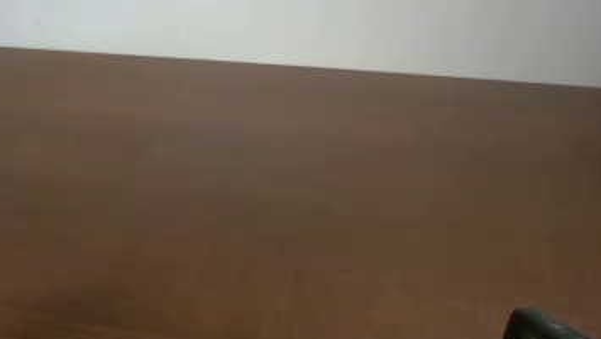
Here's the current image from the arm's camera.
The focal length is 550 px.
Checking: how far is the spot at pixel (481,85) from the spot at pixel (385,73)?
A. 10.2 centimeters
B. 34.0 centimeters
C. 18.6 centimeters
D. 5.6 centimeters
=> A
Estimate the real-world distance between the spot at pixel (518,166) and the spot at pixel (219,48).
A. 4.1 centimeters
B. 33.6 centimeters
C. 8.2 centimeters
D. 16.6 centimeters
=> B
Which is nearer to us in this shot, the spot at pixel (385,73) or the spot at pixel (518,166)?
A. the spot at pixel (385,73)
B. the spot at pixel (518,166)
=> B
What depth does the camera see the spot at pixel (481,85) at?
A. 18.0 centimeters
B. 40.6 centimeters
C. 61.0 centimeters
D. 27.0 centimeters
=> C
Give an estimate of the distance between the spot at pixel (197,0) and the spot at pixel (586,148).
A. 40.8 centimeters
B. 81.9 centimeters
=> A
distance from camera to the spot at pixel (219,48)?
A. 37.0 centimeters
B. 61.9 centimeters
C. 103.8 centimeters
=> B
